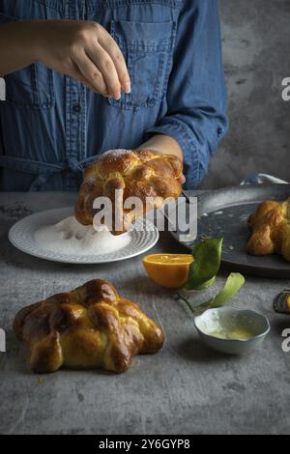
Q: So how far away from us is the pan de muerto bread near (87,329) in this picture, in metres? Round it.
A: 1.12 metres.
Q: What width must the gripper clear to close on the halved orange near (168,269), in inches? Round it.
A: 2 inches.
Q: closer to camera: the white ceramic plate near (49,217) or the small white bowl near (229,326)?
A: The small white bowl.
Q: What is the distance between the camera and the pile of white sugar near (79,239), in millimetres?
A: 1399 millimetres.
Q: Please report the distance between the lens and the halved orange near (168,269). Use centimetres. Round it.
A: 127 centimetres.
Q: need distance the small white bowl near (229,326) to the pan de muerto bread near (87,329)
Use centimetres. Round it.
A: 18 centimetres.
